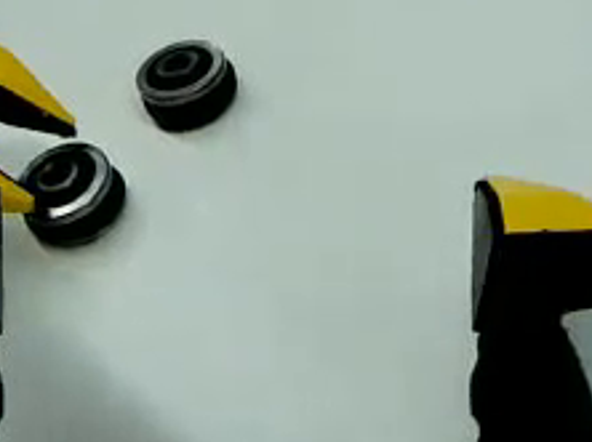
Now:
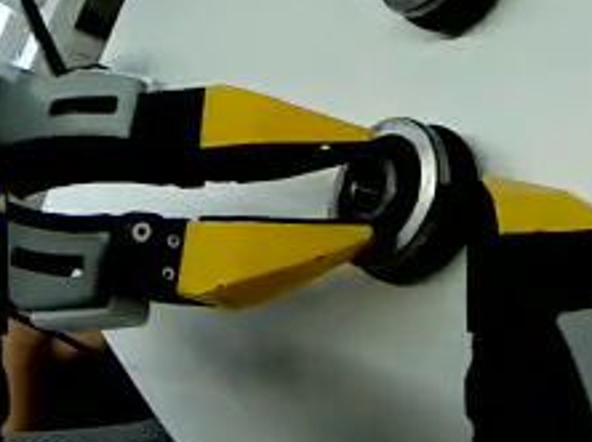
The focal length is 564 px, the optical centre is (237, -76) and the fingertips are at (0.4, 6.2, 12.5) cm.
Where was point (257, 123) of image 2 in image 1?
[13, 79]
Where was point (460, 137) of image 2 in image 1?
[124, 185]
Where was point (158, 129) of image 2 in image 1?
out of view
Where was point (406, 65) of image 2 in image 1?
[124, 124]
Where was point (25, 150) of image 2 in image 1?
out of view
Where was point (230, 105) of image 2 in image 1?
[2, 60]
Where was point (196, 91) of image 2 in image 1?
out of view
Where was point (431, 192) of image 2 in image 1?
[86, 200]
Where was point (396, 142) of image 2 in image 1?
[87, 156]
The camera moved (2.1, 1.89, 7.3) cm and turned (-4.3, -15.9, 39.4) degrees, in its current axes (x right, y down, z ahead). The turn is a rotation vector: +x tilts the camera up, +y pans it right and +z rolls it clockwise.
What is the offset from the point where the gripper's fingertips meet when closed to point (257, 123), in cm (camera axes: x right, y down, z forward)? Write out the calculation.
In image 1: (13, 79)
Lens distortion: too large to triangulate
Estimated depth ≈ 14.4 cm
Right of the camera ≈ 0.5 cm
Down from the camera ≈ 5.3 cm
From the fingertips = (right, down, depth) - fingertips = (0.5, 5.3, 14.4) - (0.4, 6.2, 12.5) = (0.1, -0.9, 1.9) cm
Would closing now pinch that exact spot? no
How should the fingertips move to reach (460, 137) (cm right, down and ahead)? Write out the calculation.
In image 1: (124, 185)
Lens distortion: too large to triangulate
Estimated depth ≈ 13.1 cm
Right of the camera ≈ 5.8 cm
Down from the camera ≈ 5.5 cm
From the fingertips = (right, down, depth) - fingertips = (5.8, 5.5, 13.1) - (0.4, 6.2, 12.5) = (5.4, -0.7, 0.6) cm
Would closing now pinch that exact spot? no
